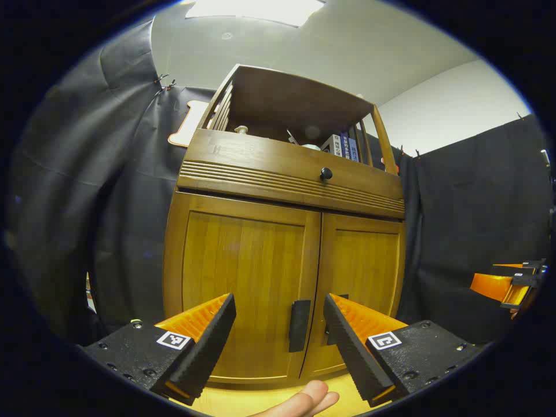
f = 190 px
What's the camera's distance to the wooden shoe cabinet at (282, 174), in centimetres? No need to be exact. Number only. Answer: 35
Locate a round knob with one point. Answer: (325, 173)
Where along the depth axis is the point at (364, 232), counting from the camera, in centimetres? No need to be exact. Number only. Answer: 38
